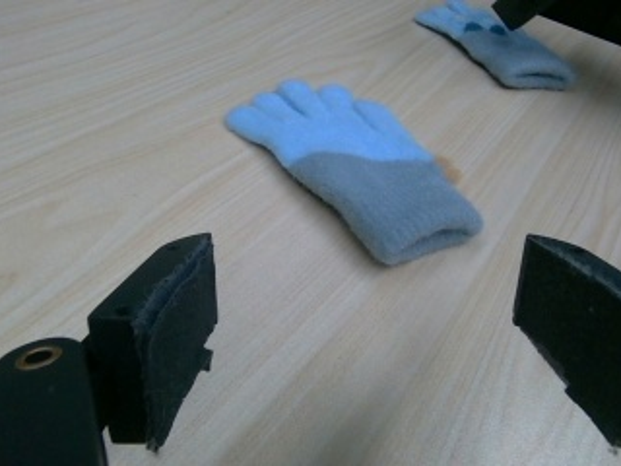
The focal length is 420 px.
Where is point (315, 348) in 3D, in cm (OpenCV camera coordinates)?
(0.2, 3.9, 14.3)

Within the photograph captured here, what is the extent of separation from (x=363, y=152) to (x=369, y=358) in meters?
0.10

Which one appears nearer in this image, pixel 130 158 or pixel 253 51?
pixel 130 158

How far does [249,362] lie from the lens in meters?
0.14

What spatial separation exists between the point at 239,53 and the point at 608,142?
241 millimetres

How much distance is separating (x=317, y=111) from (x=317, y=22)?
0.14 m

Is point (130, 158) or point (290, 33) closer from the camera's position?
point (130, 158)

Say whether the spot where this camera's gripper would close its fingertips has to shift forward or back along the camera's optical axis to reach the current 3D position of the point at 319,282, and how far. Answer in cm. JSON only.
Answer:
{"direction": "forward", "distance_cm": 5.0}

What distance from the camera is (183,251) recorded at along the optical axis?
0.08 meters

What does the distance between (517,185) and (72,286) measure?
0.21m

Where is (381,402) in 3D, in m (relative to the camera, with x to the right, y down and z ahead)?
(0.023, 0.054, 0.133)

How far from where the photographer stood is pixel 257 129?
0.693ft

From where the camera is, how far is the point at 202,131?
0.709 ft

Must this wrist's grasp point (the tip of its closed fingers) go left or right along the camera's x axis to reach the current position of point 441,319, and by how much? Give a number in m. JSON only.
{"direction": "right", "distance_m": 0.034}

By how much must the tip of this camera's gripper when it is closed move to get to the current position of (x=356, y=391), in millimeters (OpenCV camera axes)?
(-1, 44, 23)

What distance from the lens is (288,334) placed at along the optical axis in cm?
14.5

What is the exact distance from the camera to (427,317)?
6.13 inches

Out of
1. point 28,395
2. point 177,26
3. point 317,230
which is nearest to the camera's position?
point 28,395

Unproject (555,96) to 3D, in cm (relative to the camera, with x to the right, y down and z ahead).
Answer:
(17.3, -9.6, 28.6)

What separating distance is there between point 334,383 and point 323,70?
0.20 meters

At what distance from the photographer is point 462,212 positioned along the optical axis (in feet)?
0.56

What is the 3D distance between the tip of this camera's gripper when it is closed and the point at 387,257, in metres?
0.05

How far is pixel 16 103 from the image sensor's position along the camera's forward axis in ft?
0.70

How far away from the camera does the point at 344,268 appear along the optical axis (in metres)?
0.17

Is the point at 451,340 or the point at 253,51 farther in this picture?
the point at 253,51

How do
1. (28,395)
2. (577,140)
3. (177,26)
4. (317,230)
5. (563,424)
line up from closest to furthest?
(28,395) → (563,424) → (317,230) → (577,140) → (177,26)
